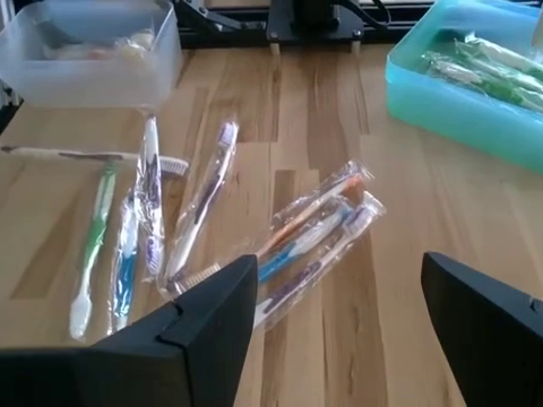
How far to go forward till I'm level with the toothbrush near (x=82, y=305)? 137mm
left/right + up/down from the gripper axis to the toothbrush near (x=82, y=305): left by 187mm / down by 116mm
